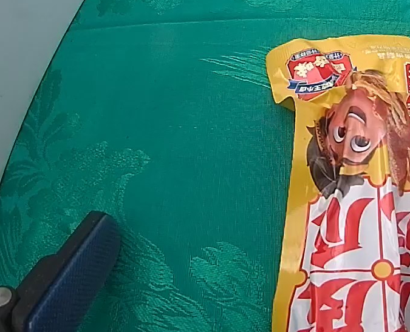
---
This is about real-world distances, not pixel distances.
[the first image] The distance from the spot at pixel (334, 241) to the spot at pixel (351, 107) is 0.040 m.
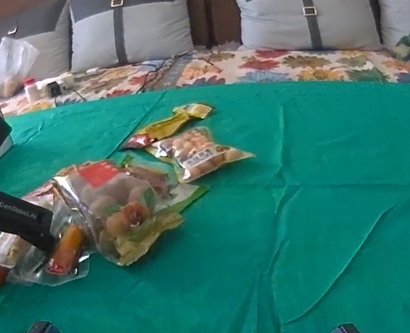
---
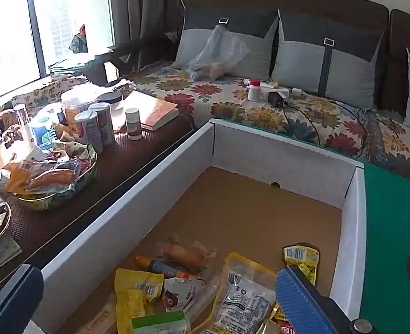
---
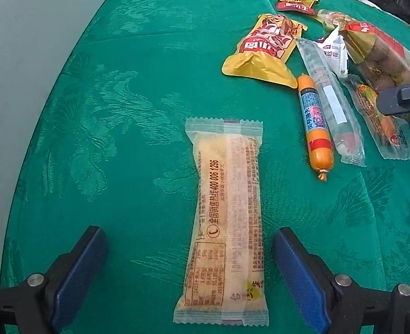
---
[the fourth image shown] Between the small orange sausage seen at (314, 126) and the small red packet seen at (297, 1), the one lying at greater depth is the small red packet.
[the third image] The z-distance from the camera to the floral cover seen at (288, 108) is 1.074 m.
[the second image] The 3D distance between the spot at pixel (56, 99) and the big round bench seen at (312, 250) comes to 1.068 m.
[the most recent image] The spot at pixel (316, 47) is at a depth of 0.198 m.
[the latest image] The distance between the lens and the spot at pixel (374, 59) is 0.165 m.
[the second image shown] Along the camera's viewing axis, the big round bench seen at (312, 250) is 0.263 m out.
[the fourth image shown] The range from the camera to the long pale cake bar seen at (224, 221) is 0.124 m.
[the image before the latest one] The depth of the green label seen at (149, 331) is 0.261 m.
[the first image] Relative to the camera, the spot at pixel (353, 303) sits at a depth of 0.080 m.
